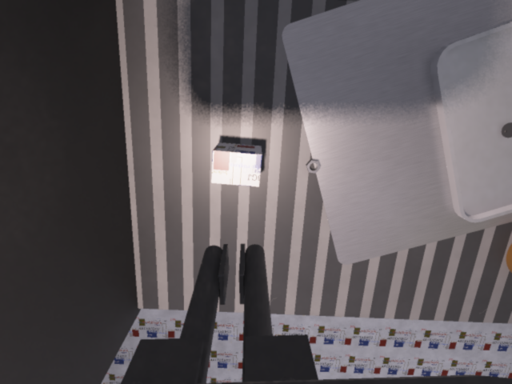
- Which is closer to the manipulator's fingertips, the box at (236, 164) or the nut at (314, 170)?
= box
- Give me the depth of the spot at (359, 234). (in mm)
= 537
- Distance and direction, both horizontal and vertical, from the gripper's aim to the spot at (246, 9), in mm? Use signs: + is right and down.
= [+6, -202]
- Tell me whether the jaws would still fall short of the spot at (164, 149) once pushed 500 mm along their axis. Return a boolean.
= False
- To grab the spot at (359, 234), do I steer left or right?
= right
- Before approaching the spot at (164, 149), how far must I move horizontally and vertically to be lined up, in mm? Positive means right and down.
= [-126, -6]
- How far to go forward till I'm level with the spot at (246, 9), in mm?
= 335
